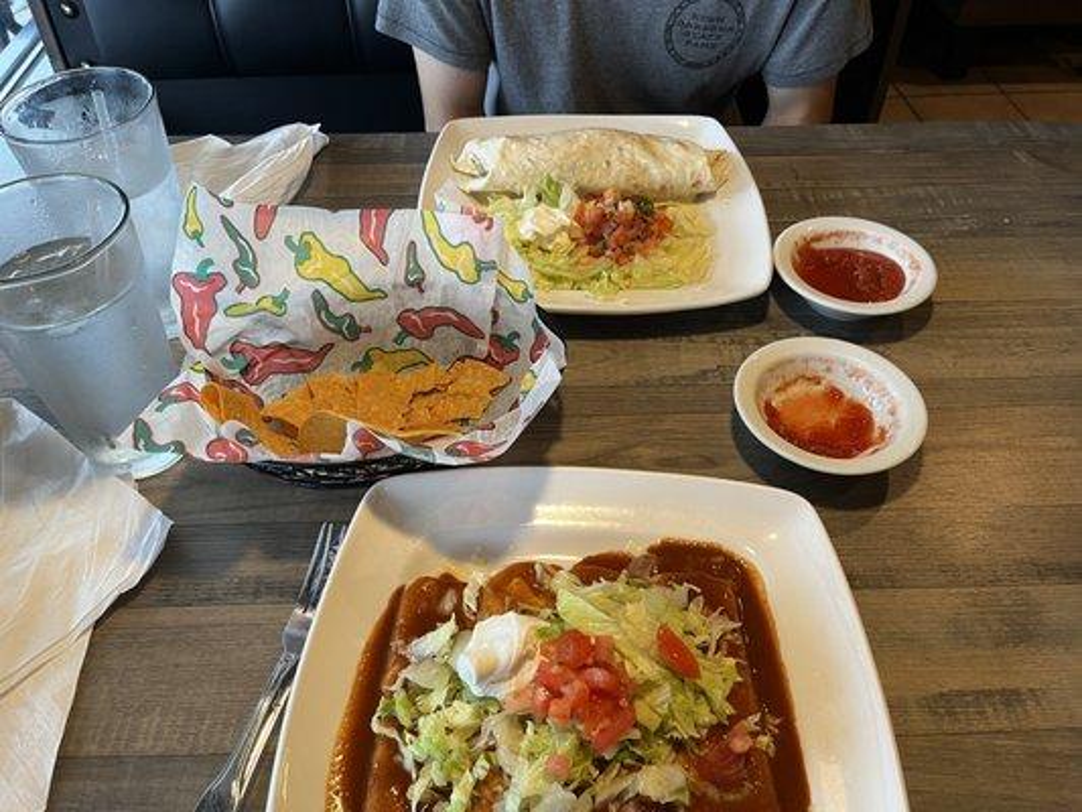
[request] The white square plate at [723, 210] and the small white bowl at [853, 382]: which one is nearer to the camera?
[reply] small white bowl
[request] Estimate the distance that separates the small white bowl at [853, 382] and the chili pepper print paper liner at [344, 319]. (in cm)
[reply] 32.3
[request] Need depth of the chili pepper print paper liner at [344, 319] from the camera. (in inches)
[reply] 31.2
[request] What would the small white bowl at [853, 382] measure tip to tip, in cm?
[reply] 12.3
